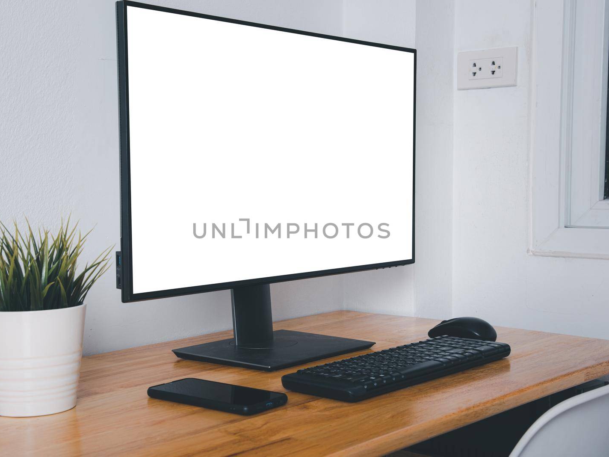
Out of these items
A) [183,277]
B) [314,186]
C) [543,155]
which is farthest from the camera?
[543,155]

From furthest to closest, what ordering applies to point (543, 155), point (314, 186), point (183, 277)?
point (543, 155), point (314, 186), point (183, 277)

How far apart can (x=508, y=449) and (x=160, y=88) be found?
85 cm

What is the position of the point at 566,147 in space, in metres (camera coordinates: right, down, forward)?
(0.59, -0.18, 1.51)

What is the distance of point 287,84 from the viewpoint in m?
1.11

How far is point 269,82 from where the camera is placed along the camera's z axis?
42.7 inches

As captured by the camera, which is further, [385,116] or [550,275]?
[550,275]

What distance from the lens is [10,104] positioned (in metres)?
1.04

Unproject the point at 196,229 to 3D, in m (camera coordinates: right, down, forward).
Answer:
(-0.16, 0.00, 0.98)

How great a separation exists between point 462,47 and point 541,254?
0.54 meters

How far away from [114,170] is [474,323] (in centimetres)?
70

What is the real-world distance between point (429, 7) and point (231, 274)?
3.01 feet

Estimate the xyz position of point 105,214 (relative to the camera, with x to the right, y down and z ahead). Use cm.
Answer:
(-35, -2, 117)

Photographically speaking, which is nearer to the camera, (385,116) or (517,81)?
(385,116)

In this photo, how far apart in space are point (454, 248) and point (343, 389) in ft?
3.06

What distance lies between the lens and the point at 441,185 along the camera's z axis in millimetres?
1649

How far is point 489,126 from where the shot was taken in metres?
1.61

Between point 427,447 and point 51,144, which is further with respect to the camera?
point 427,447

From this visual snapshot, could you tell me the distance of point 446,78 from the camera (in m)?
1.64

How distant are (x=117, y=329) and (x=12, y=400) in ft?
1.39

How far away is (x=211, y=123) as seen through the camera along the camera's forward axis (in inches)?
39.5

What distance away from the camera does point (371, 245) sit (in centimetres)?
128

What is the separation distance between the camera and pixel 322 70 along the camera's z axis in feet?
3.85
